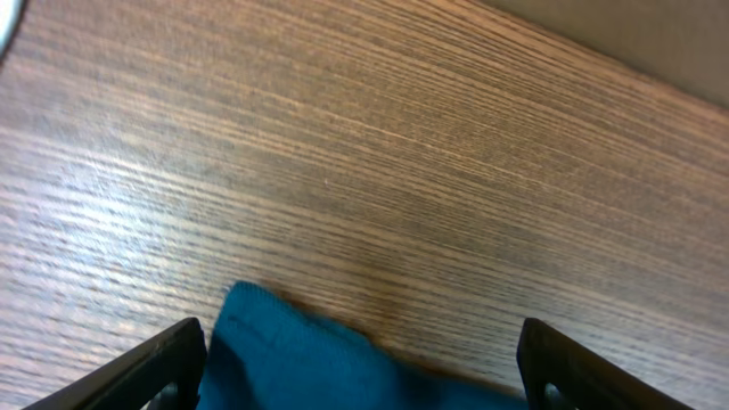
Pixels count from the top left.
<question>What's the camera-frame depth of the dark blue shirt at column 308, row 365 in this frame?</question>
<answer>About 11.6 centimeters</answer>
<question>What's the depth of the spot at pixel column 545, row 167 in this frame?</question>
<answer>About 14.6 centimeters</answer>
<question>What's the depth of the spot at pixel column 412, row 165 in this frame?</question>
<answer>About 13.6 centimeters</answer>
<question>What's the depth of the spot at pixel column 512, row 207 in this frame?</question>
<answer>About 14.0 centimeters</answer>
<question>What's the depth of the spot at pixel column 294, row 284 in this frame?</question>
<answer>About 12.1 centimeters</answer>
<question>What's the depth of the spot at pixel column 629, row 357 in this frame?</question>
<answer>About 13.8 centimeters</answer>
